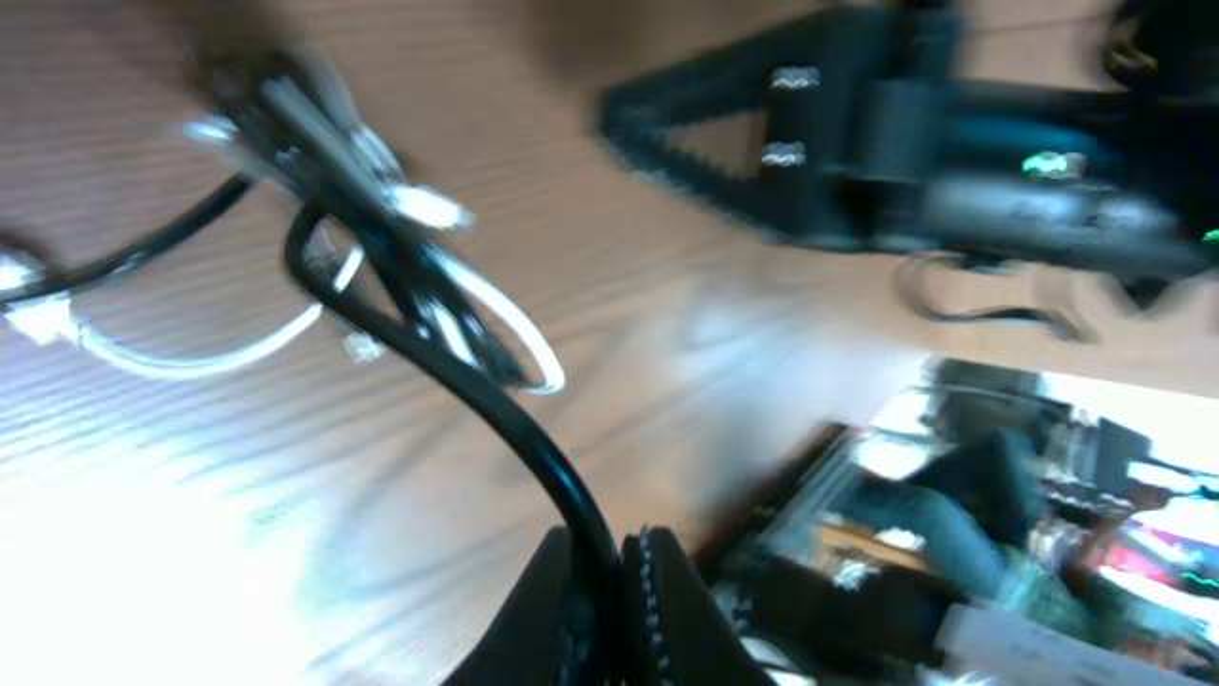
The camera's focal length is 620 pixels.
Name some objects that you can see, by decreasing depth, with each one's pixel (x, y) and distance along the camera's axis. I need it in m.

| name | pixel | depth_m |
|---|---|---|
| white cable | [553, 380] | 0.317 |
| white cable | [90, 340] | 0.179 |

